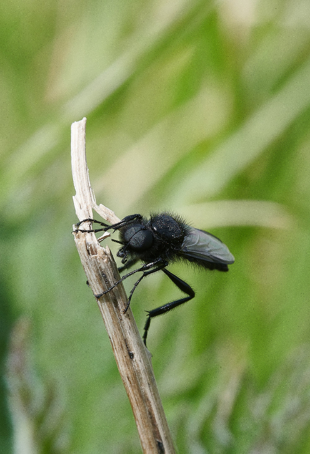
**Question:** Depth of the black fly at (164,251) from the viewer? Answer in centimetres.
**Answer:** 4.3 centimeters

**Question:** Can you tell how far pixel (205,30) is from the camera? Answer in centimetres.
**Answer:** 5.4 centimeters

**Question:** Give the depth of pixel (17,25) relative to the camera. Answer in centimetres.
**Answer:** 5.2 centimeters

